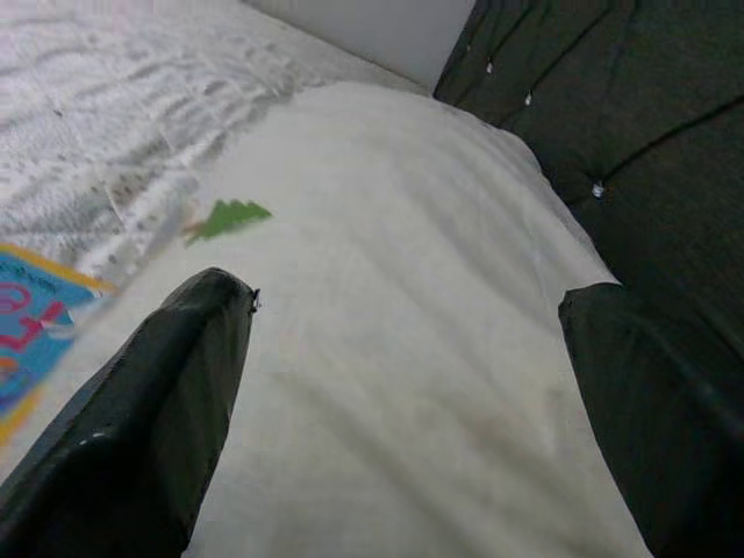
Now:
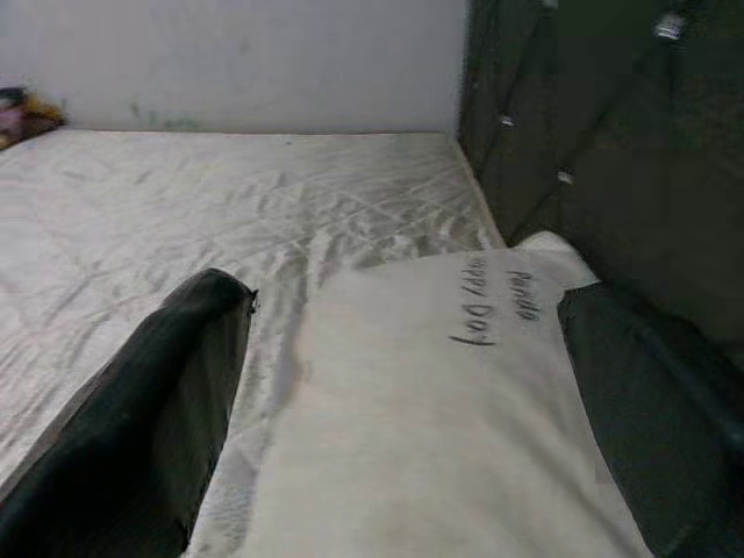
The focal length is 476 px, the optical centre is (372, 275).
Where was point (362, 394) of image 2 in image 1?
[357, 105]
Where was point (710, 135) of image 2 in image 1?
[658, 37]
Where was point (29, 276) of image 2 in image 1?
out of view
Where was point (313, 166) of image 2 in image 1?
[303, 52]
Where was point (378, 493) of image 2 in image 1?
[367, 132]
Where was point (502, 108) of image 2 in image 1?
[490, 56]
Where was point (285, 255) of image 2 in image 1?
[264, 91]
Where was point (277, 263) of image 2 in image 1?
[255, 92]
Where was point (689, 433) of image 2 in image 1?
on the gripper
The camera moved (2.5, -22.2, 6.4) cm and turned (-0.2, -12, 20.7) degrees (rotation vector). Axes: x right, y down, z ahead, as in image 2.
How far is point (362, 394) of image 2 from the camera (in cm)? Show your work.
In image 1: (357, 105)
Lens distortion: small
Without the rotation = (357, 105) rotated by (0.2, 12, -20.7) degrees = (395, 101)
Parallax in y = 101 - 394 = -293 px
Pixels from centre = 101 - 275 = -174 px
Depth = (focal length * move down - pixels from centre * move ahead) / parallax = (476 * (-22.2) - (-174) * 6.4) / (-293) = (-10567.2 - (-1113.6)) / (-293) = -9453.6 / (-293) = 32.3 cm
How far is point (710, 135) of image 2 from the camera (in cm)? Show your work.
In image 1: (658, 37)
Lens distortion: small
Without the rotation = (658, 37) rotated by (0.2, 12, -20.7) degrees = (686, -117)
Parallax in y = -117 - 135 = -252 px
Pixels from centre = -117 - 275 = -392 px
Depth = (focal length * move down - pixels from centre * move ahead) / parallax = (476 * (-22.2) - (-392) * 6.4) / (-252) = (-10567.2 - (-2508.8)) / (-252) = -8058.4 / (-252) = 32.0 cm
